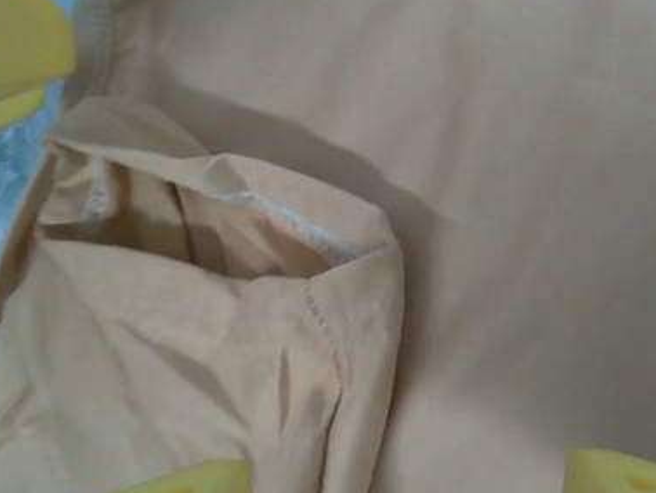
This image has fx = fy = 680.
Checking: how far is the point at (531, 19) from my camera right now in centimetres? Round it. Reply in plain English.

I'd say 15 centimetres.

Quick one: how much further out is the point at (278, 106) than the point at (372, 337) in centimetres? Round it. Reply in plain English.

The point at (278, 106) is farther by 3 centimetres.

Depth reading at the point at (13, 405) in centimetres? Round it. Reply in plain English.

It's roughly 23 centimetres from the lens.

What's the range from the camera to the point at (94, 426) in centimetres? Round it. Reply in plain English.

Looks like 21 centimetres.

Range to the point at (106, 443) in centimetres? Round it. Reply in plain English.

About 20 centimetres.

